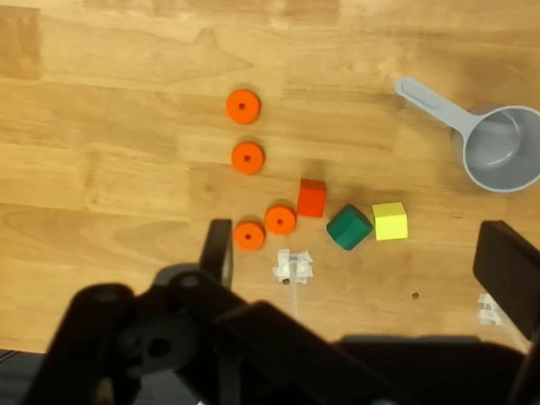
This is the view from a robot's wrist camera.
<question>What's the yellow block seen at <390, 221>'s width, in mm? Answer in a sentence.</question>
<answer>In reality, the yellow block seen at <390, 221> is 37 mm wide.</answer>
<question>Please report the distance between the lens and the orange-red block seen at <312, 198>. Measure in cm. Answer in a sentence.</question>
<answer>In camera coordinates, the orange-red block seen at <312, 198> has a depth of 49.8 cm.</answer>
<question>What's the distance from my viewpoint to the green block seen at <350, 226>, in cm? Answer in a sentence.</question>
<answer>The camera sees the green block seen at <350, 226> at a depth of 49.8 cm.</answer>
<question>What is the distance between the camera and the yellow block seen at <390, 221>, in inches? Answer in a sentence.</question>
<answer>The distance between the lens and the yellow block seen at <390, 221> is 19.8 in.</answer>
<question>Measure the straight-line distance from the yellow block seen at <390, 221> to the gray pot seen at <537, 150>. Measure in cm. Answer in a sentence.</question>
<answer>The yellow block seen at <390, 221> and the gray pot seen at <537, 150> sit about 16.2 cm from each other.</answer>
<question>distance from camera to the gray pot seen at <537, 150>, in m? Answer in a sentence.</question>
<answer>The camera sees the gray pot seen at <537, 150> at a depth of 0.462 m.</answer>
